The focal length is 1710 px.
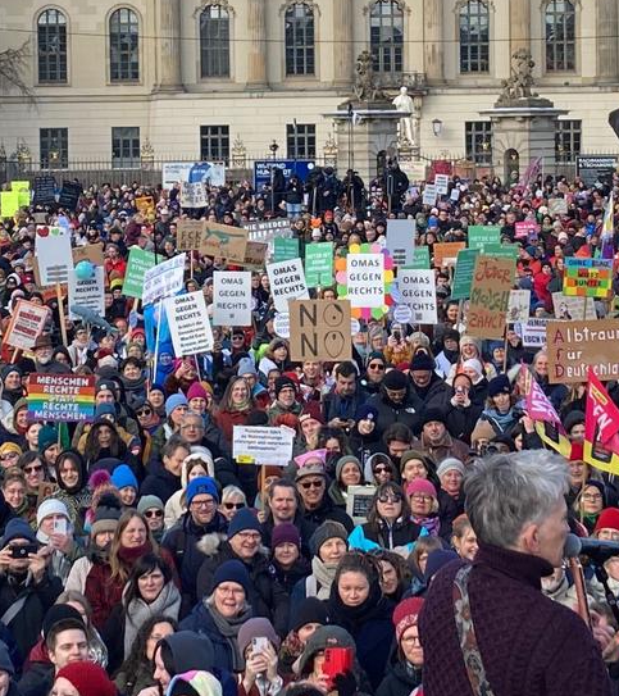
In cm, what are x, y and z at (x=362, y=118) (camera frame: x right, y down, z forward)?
(134, -580, 4293)

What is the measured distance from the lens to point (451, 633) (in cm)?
427

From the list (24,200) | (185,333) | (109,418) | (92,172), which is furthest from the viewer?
(92,172)

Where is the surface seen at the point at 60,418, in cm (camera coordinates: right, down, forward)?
(-204, 57, 1412)

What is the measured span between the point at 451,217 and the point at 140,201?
23.2ft

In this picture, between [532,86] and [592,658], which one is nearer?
[592,658]

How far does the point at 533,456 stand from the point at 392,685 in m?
3.53

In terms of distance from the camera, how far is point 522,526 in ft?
13.5

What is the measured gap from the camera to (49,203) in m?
35.7

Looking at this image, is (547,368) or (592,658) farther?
(547,368)

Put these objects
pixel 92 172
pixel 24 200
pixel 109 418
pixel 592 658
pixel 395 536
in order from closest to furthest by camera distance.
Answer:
pixel 592 658 → pixel 395 536 → pixel 109 418 → pixel 24 200 → pixel 92 172

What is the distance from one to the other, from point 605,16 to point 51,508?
184 ft

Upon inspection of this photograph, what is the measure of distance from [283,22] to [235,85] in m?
3.04

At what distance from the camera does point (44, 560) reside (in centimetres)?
928

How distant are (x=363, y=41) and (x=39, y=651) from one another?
5720 cm

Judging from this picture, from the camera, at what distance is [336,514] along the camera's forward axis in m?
11.3

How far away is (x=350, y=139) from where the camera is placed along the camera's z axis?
4413cm

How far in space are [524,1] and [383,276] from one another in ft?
152

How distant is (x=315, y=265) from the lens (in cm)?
2011

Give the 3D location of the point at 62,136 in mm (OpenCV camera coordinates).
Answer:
(-9574, -8154, 65429)

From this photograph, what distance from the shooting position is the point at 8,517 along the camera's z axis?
11.6m

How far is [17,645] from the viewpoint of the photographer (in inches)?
349

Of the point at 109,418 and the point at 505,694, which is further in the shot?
the point at 109,418
